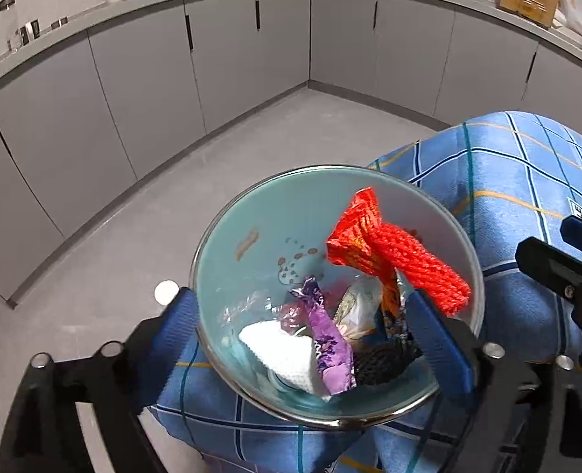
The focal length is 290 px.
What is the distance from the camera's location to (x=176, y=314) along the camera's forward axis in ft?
0.307

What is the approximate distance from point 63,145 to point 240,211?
2.940ft

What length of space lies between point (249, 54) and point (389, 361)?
1393mm

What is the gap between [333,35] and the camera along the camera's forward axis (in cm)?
134.1

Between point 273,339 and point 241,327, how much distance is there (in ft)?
0.114

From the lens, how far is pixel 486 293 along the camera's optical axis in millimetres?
186

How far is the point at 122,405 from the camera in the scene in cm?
5.2

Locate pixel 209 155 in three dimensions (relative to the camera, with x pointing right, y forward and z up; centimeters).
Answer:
(-38.8, 128.3, 37.5)

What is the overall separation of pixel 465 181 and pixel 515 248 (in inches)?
3.72

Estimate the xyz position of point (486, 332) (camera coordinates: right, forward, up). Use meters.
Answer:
(0.154, 0.182, -0.080)

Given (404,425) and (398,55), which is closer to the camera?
(404,425)

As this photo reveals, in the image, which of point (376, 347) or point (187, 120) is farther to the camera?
point (187, 120)

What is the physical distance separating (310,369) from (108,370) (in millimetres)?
209

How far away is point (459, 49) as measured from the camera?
981 mm

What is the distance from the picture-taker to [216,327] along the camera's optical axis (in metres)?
0.198

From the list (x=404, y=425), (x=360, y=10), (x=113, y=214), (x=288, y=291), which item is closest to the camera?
(x=404, y=425)

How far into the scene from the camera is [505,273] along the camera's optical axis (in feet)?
0.576

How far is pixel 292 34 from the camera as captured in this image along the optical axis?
130.3 centimetres

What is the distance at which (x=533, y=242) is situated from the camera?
0.108 m

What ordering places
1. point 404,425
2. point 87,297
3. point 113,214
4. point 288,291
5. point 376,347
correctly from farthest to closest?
point 113,214, point 87,297, point 288,291, point 376,347, point 404,425

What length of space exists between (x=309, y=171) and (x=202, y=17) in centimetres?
106.0

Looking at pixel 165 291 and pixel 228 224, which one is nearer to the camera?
pixel 228 224

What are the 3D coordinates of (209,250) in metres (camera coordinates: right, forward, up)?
(-0.062, 0.216, -0.011)
